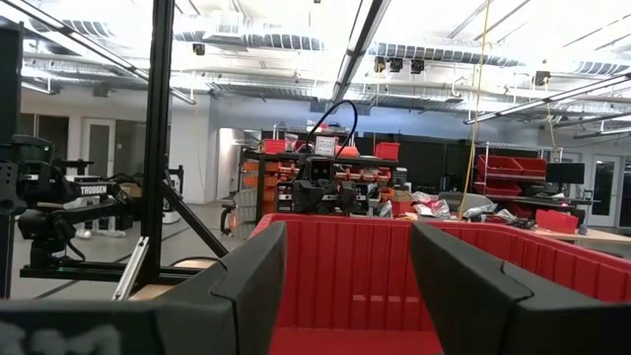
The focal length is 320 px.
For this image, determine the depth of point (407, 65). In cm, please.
432.2 centimeters
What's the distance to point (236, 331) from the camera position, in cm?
6.0 centimeters
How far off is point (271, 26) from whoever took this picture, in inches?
137.7 inches
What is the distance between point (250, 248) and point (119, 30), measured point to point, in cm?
433.7 centimeters
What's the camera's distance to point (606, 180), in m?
4.836 meters
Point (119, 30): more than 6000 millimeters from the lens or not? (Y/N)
N
